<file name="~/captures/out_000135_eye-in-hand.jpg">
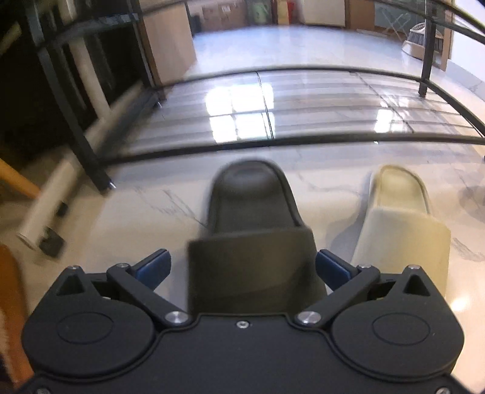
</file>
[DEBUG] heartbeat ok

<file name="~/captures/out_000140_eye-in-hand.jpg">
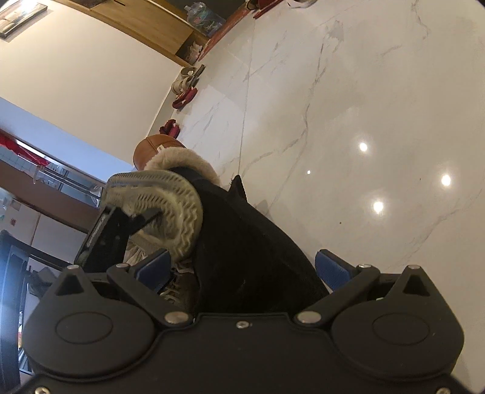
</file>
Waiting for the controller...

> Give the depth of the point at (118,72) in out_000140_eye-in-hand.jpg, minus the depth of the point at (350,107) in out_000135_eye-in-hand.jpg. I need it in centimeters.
75.7 cm.
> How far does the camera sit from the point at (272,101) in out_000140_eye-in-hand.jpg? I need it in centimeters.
47.5 cm.
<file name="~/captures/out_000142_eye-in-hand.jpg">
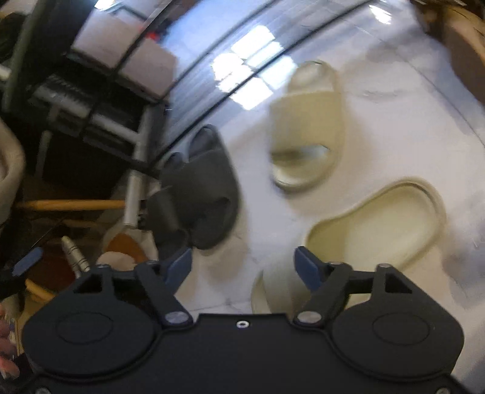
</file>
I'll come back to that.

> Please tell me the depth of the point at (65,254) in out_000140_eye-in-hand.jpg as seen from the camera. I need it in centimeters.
207.9 cm.
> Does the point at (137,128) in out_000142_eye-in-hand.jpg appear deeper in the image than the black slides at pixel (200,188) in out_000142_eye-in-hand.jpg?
Yes.
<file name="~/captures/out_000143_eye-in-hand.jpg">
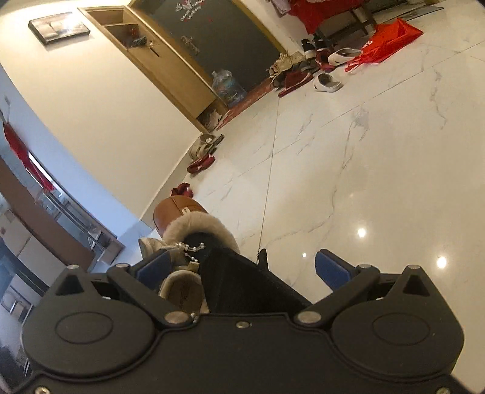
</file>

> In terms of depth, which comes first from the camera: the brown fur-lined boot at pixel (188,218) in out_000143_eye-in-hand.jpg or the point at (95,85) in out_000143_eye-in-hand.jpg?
The brown fur-lined boot at pixel (188,218) in out_000143_eye-in-hand.jpg.
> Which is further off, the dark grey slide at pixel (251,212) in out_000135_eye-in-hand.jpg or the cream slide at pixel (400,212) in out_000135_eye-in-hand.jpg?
The dark grey slide.
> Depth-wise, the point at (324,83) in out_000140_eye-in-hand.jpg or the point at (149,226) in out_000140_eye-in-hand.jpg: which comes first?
The point at (149,226) in out_000140_eye-in-hand.jpg.
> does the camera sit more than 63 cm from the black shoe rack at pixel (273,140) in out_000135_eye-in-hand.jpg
No.
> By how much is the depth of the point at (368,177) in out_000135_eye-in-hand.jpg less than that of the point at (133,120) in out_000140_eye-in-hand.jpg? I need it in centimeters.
91.2 cm.
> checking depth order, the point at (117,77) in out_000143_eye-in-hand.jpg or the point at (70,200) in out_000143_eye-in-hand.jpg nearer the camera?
The point at (70,200) in out_000143_eye-in-hand.jpg.
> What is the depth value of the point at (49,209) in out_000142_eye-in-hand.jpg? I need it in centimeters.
44.5 cm.
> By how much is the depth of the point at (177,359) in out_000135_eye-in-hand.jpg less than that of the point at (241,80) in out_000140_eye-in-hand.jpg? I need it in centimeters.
64.8 cm.
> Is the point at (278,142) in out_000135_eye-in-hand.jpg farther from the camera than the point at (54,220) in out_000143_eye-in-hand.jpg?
No.
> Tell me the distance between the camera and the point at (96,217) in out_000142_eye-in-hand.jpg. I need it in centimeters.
89.4 cm.
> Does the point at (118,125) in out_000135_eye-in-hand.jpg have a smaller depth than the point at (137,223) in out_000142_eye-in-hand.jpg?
Yes.
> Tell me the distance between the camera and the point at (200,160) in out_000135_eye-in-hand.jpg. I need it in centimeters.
35.3 cm.
